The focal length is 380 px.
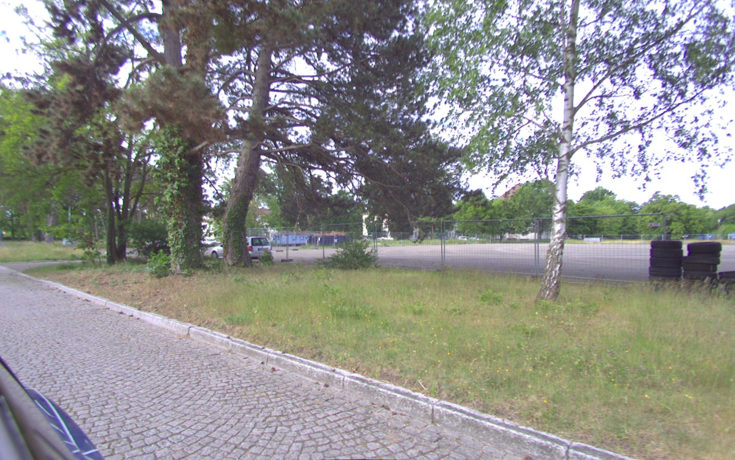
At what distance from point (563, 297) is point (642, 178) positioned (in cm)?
272

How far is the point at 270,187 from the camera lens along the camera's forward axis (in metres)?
20.7

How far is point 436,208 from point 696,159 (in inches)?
271

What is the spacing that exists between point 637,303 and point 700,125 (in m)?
3.41

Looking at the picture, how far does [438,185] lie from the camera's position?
11.5 m

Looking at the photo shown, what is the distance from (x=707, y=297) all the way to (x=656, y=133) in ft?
10.5

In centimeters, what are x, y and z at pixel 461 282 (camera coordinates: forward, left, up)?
(927, -241, -126)

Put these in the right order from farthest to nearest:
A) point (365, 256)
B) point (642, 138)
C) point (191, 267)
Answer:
point (365, 256), point (191, 267), point (642, 138)

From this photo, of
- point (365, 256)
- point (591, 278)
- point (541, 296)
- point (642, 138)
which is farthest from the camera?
point (365, 256)

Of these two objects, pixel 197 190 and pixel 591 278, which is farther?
pixel 197 190

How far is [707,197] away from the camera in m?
6.43

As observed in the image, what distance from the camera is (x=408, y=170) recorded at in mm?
12192

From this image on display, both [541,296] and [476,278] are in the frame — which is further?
[476,278]

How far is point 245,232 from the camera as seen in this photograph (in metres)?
13.6

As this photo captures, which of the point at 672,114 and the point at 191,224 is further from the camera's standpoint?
the point at 191,224

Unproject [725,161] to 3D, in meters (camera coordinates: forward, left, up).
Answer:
(6.62, -6.30, 1.13)

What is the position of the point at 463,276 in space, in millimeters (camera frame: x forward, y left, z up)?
(9205, -2435, -1111)

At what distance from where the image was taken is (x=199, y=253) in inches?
455

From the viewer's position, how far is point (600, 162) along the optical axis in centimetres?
724

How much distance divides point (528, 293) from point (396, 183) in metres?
6.22

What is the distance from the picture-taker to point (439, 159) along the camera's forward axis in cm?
1070

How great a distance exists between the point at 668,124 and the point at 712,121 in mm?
661

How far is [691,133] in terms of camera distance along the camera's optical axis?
673cm
